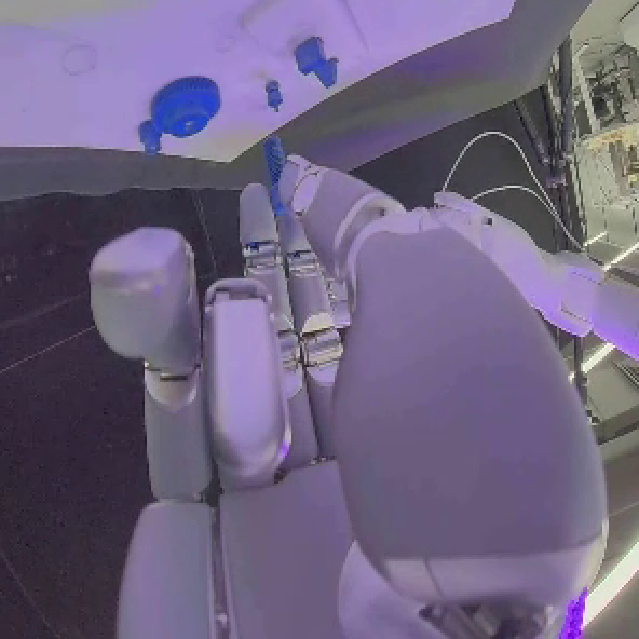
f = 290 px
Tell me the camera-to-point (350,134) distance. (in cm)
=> 47.5
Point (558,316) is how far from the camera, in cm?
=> 37.5
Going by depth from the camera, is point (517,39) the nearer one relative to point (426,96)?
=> Yep
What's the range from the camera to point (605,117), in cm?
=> 168.0
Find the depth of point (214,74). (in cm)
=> 20.0
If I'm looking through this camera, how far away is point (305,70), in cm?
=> 19.9
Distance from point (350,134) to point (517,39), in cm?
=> 30.5
